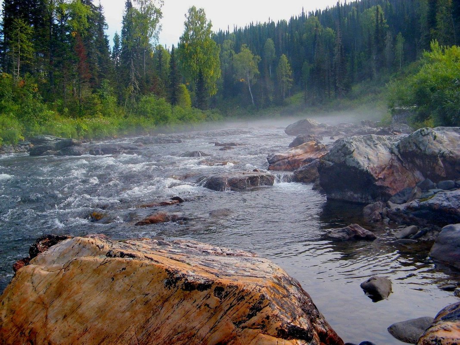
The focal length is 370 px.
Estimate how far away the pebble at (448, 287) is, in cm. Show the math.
Endpoints: (439, 287), (457, 287)
True span ≈ 29.1 cm
Span in pixels = 457 − 439 = 18 px
Distance = focal length × true span / span in pixels = 370 × 29.1 / 18 = 598.2 cm
